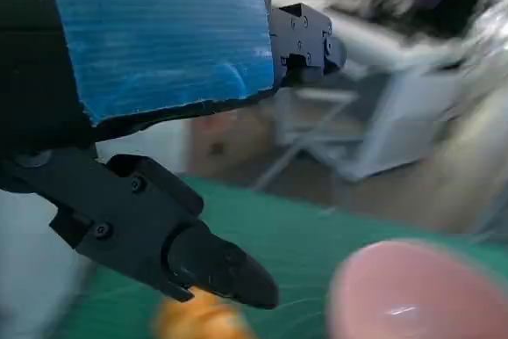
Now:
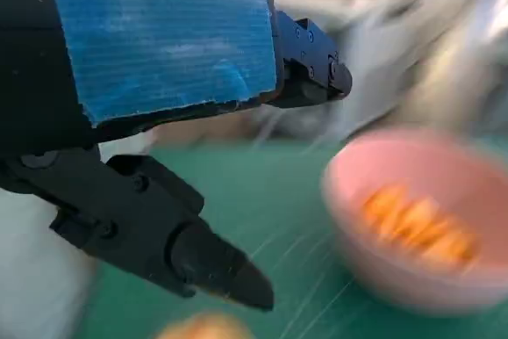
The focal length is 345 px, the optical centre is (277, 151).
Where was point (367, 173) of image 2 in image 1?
[377, 275]
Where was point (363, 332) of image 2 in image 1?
out of view
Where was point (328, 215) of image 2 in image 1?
[326, 301]
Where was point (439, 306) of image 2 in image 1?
out of view
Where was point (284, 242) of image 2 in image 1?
[274, 326]
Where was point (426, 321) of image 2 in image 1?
out of view
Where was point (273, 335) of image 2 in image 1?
out of view
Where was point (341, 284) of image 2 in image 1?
out of view
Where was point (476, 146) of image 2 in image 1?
[500, 249]
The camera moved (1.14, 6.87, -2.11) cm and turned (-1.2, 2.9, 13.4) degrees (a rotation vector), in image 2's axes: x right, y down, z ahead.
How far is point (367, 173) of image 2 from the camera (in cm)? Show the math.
Match in image 1: (377, 275)
Lens distortion: small
With the camera's turn undone = (377, 275) rotated by (1.2, -2.9, -13.4) degrees = (382, 241)
Shift in y = 241 - 173 = 68 px
Pixels from centre = 241 - 151 = 90 px
Depth = (focal length × move down - pixels from centre × move ahead) / shift = (345 × 6.87 - 90 × (-2.11)) / 68 = (2370.15 - (-189.9)) / 68 = 2560.05 / 68 = 37.6 cm
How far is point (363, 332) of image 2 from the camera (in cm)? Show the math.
Match in image 1: out of view, so can't triangulate
Depth by eye ≈ 28.9 cm
